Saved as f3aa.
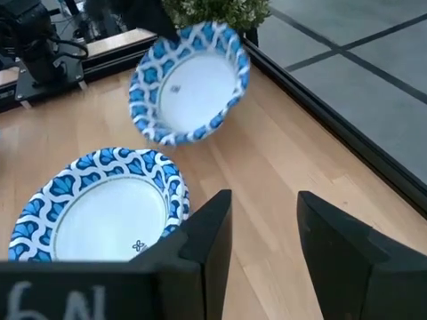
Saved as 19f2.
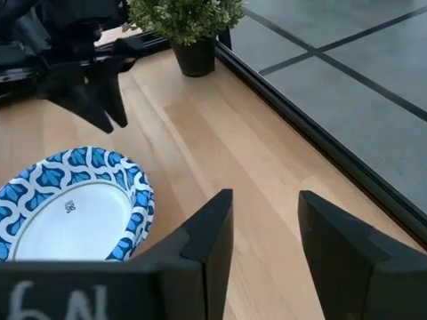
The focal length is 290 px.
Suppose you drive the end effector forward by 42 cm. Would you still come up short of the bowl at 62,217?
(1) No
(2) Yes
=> 1
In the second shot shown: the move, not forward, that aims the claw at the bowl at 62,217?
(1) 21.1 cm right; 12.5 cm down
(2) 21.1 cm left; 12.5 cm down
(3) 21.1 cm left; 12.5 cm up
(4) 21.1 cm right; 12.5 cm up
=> 2
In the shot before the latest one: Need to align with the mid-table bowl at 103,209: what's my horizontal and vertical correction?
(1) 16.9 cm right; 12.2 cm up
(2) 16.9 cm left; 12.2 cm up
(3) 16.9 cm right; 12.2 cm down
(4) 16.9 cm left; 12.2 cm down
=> 4
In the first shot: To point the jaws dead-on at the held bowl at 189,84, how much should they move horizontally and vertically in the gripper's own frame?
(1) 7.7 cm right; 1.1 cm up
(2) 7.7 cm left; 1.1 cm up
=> 2
